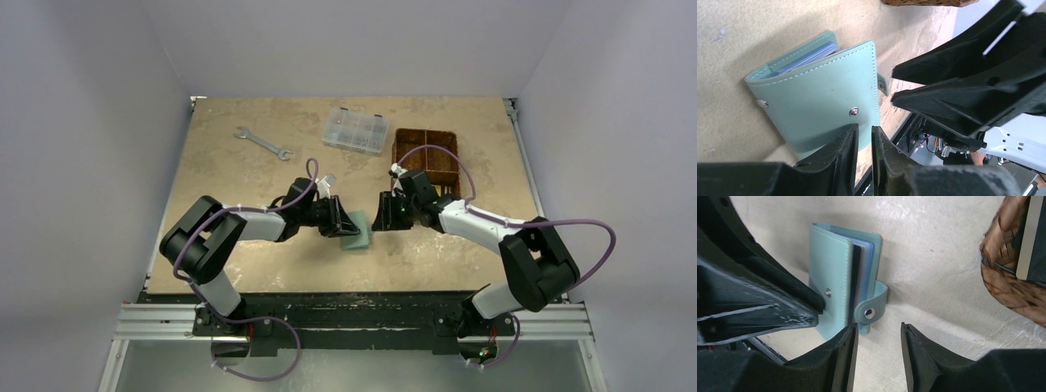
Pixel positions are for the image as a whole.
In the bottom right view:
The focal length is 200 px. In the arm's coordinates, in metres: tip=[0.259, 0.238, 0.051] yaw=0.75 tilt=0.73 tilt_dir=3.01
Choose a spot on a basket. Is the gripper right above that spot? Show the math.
Basket: at (1005, 282)
Spot straight below the gripper: (903, 315)
Offset right in the picture ≈ 0.073 m
Offset up in the picture ≈ 0.050 m
Picture right, in the arm's axes = (cos(yaw), sin(yaw)) = (cos(0.75), sin(0.75)) = (0.732, 0.682)
Picture up, in the arm's axes = (-sin(yaw), cos(yaw)) = (-0.682, 0.732)
Move = offset right × picture right + offset up × picture up = 0.073 × (0.732, 0.682) + 0.050 × (-0.682, 0.732) = (0.019, 0.086) m
Goal = tip + move = (0.259, 0.238) + (0.019, 0.086) = (0.278, 0.324) m
Distance to move = √(0.019² + 0.086²) = 0.088 m
Lined up (within 0.02 m)? 0.088 ≥ 0.02, so no
